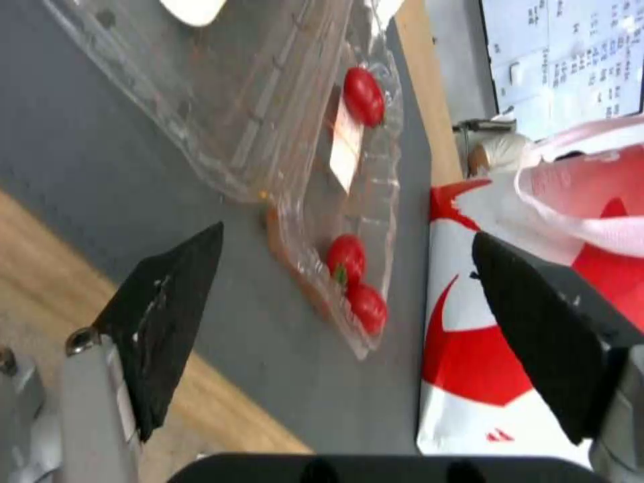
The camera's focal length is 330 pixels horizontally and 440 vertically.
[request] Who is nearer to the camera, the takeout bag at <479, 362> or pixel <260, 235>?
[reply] pixel <260, 235>
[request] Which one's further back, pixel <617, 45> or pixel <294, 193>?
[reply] pixel <617, 45>
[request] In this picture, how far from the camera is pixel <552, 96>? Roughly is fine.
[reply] about 3009 millimetres
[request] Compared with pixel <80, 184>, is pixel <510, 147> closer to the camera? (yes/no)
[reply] no
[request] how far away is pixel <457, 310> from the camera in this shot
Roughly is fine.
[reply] about 338 millimetres
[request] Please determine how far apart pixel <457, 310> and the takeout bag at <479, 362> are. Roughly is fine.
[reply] about 49 millimetres
